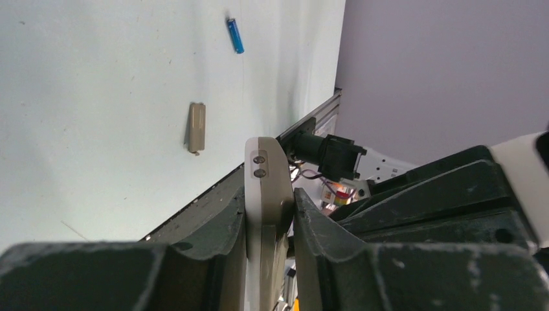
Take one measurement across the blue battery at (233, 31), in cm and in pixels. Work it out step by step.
Physical size ~ 4.2 cm
Opposite edges: (230, 19), (240, 53)
Size in the image = sqrt((240 - 230)**2 + (53 - 19)**2) = 35 px
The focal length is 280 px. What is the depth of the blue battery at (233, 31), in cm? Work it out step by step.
Distance from the camera = focal length * physical size / size in the image = 280 * 4.2 / 35 = 33.6 cm
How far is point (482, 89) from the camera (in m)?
0.65
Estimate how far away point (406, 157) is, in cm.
81.3
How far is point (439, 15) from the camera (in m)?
0.64
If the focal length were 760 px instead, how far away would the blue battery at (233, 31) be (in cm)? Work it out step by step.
Distance from the camera = focal length * physical size / size in the image = 760 * 4.2 / 35 = 91.2 cm
